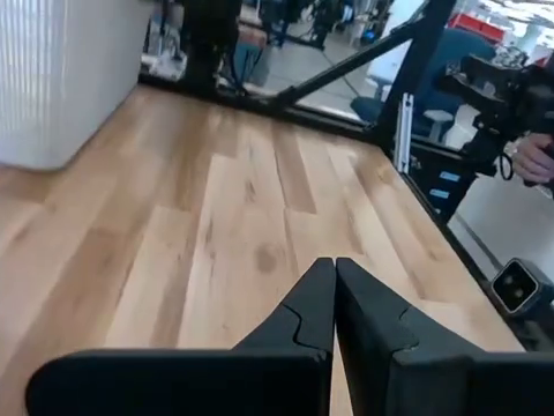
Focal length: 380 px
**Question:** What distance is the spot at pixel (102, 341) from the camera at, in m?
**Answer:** 0.245 m.

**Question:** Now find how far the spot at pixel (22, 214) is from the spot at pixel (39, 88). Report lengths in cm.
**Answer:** 10.5 cm.

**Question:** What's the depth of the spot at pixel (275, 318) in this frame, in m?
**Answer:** 0.068 m.

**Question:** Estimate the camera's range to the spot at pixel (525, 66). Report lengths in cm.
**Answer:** 68.8 cm.

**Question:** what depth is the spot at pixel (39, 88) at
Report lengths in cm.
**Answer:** 32.3 cm.

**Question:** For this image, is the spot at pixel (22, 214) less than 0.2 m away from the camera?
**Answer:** No.

